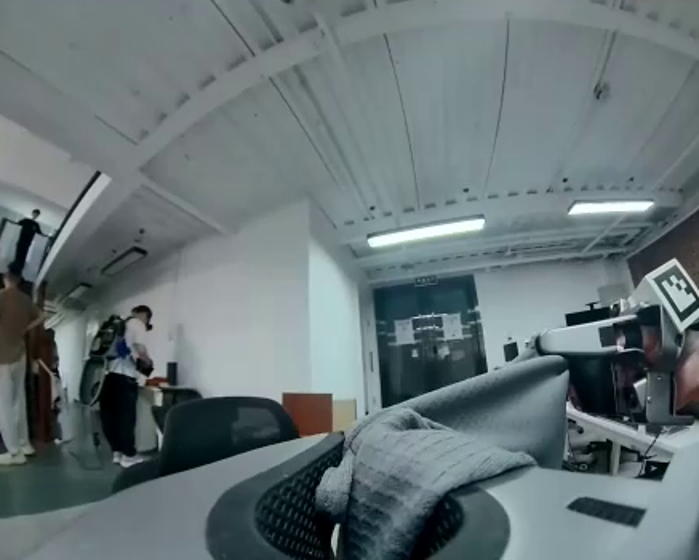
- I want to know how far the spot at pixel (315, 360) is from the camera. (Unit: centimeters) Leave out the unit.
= 195
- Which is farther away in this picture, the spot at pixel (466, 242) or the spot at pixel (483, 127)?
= spot at pixel (466, 242)
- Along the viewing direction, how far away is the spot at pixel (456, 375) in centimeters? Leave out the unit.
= 382
